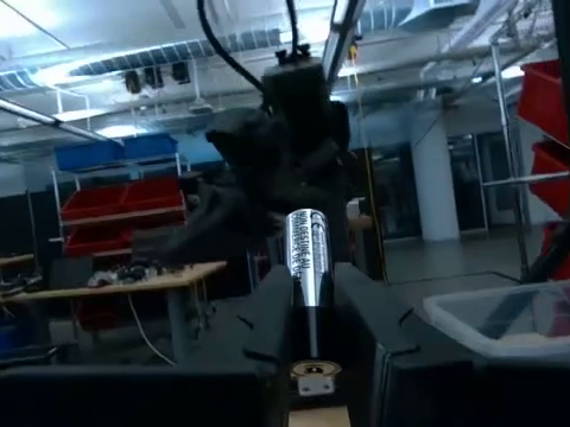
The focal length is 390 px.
**Question:** Guess how far the surface at (107,69) is from the lens.
1) 21.7 feet
2) 11.5 feet
**Answer:** 2

**Question:** Guess how far the surface at (317,173) is from the lens.
1) 1.2 feet
2) 0.7 feet
**Answer:** 1

**Question:** Guess how far the surface at (2,384) is from the lens. I need it in feet.
**Answer:** 0.1 feet.

**Question:** Guess how far the surface at (437,119) is from the lens.
1) 15.0 feet
2) 23.4 feet
3) 9.7 feet
**Answer:** 1

**Question:** Guess how far the surface at (462,89) is from the lens.
1) 22.5 feet
2) 15.2 feet
**Answer:** 2

**Question:** Guess how far the surface at (327,390) is from the lens.
1) 3.0 feet
2) 4.8 feet
3) 1.8 feet
**Answer:** 3

